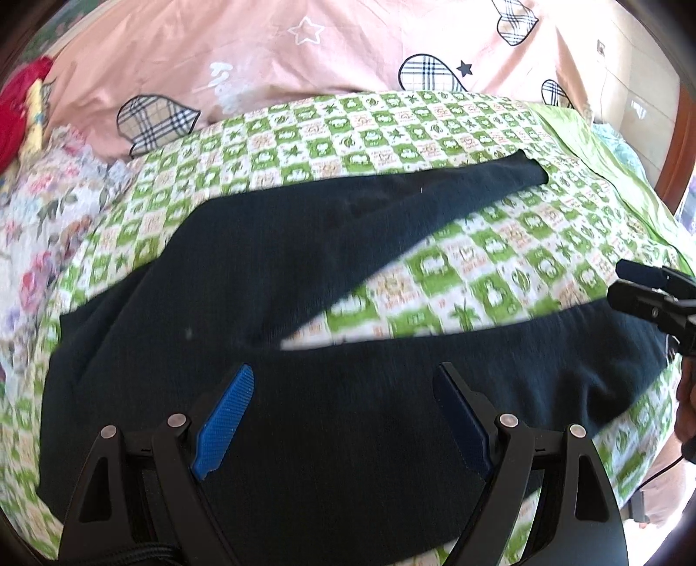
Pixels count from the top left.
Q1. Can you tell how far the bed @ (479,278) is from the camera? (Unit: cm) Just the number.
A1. 21.4

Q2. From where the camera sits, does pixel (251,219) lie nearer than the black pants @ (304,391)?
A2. No.

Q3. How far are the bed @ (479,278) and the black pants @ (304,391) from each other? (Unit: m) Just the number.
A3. 0.172

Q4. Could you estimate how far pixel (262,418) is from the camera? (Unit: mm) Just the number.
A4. 140

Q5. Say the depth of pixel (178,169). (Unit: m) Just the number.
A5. 0.320

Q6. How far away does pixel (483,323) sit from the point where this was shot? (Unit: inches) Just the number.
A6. 7.5

